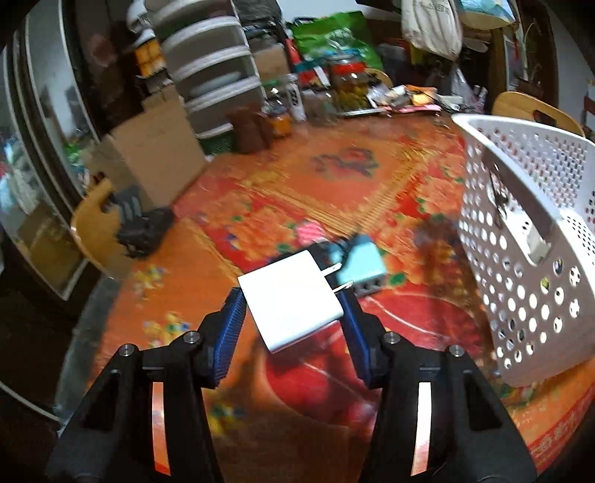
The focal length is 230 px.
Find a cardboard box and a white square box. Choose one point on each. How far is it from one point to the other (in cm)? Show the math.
Cardboard box: at (271, 62), depth: about 79.9 cm
White square box: at (290, 299), depth: about 10.6 cm
Gap across the image: about 78.7 cm
Depth gap = 79.9 - 10.6 = 69.3 cm
Distance = sqrt(gap across the image^2 + depth gap^2) = sqrt(78.7^2 + 69.3^2) = 104.9 cm
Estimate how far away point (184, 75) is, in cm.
45.1
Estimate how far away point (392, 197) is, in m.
0.282
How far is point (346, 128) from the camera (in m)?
0.510
